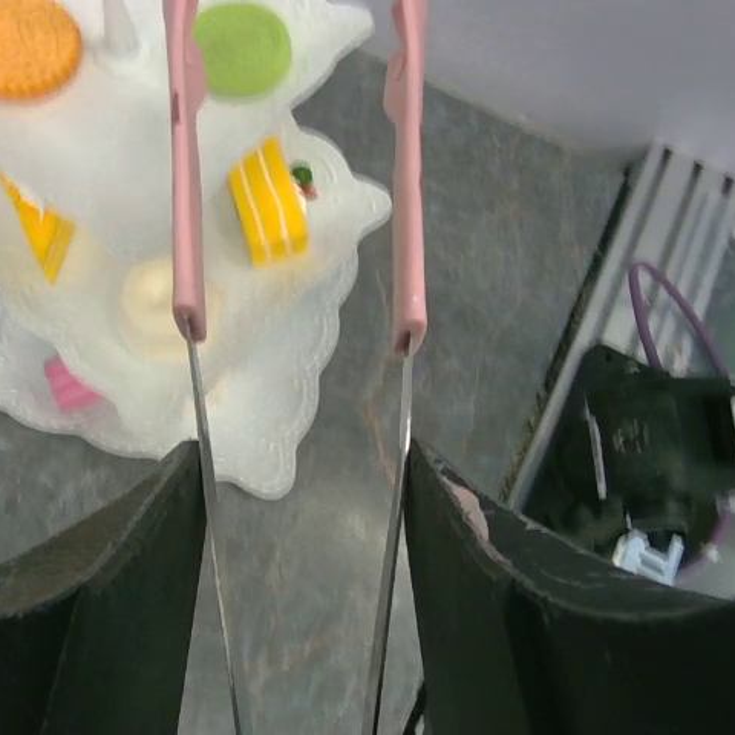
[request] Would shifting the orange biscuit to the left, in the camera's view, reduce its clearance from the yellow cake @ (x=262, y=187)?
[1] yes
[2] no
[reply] [2]
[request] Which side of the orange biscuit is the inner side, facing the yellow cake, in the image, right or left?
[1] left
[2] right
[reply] [2]
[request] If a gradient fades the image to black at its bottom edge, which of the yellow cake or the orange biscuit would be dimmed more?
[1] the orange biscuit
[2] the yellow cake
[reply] [2]
